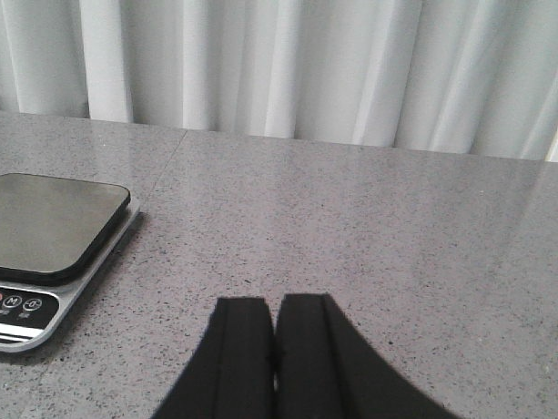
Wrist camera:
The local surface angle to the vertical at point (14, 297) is 87°.
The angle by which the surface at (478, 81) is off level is 89°.
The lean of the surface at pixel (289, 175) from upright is 90°.
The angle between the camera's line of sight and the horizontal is 30°.
